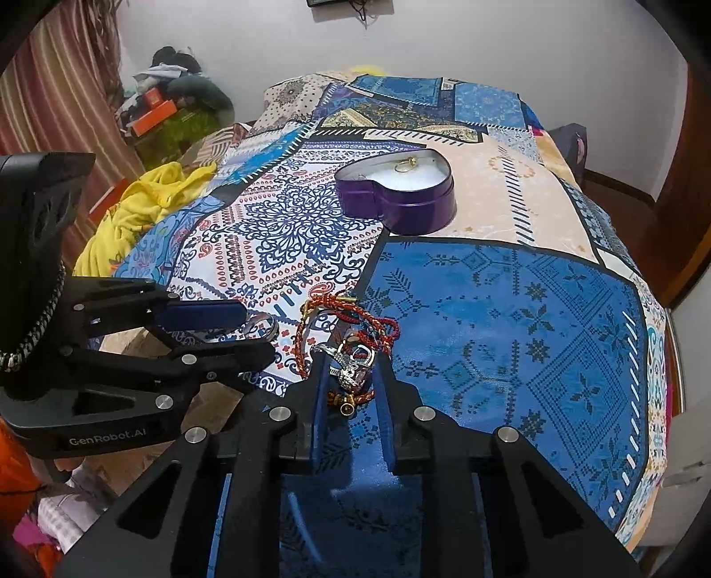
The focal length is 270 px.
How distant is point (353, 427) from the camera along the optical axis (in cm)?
11.0

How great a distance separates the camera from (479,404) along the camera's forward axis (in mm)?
104

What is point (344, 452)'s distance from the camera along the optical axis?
4.04 inches

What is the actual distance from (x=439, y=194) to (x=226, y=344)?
0.531 ft

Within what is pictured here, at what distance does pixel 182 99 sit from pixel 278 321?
178.3 cm

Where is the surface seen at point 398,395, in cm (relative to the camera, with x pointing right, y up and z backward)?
(1.8, -3.4, -8.9)

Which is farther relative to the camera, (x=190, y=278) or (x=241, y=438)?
(x=190, y=278)

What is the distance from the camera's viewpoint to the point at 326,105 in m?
0.528

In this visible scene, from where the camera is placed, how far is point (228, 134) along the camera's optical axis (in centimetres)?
95.8

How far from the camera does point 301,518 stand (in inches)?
3.29

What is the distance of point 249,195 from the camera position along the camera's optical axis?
0.271 meters

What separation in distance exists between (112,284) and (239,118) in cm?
189.9

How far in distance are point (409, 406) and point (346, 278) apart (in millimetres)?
109

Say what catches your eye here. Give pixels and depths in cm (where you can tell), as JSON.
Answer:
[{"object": "red corded bracelets", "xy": [342, 318]}, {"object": "purple heart-shaped tin", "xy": [396, 196], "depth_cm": 17.7}]

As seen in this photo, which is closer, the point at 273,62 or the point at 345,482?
the point at 345,482

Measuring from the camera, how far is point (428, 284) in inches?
6.29

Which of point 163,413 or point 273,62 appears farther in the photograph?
point 273,62

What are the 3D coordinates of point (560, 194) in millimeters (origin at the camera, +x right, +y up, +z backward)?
(210, 97, -196)
